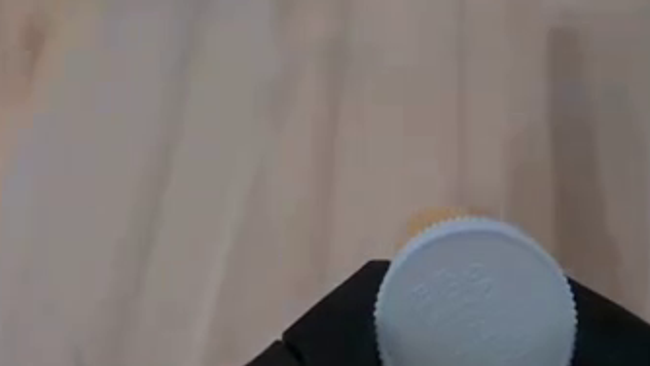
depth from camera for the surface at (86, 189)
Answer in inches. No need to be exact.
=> 7
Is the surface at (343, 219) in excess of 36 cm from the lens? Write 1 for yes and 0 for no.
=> 0
